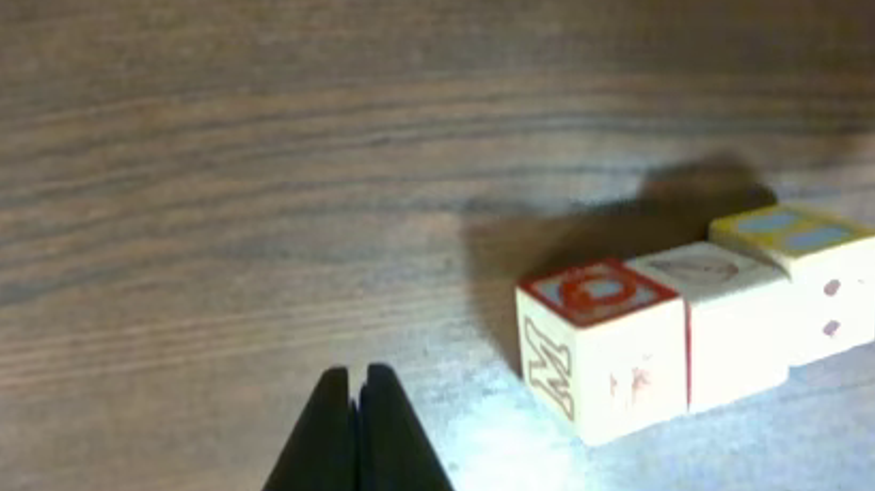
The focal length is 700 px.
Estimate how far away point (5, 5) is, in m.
0.136
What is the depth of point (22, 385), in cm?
14.9
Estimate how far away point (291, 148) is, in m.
0.158
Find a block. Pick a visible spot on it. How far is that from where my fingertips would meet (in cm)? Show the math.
Where the fingertips would meet: pixel (359, 403), depth ≈ 9.5 cm
Block: pixel (602, 317), depth ≈ 16.2 cm
Ahead = object depth - fingertip depth = 16.2 - 9.5 = 6.7 cm
Right of the fingertips ≈ 5.6 cm
Down from the fingertips ≈ 0.3 cm
Total distance = √(ahead² + right² + down²) = √(6.7² + 5.6² + 0.3²) = 8.7 cm
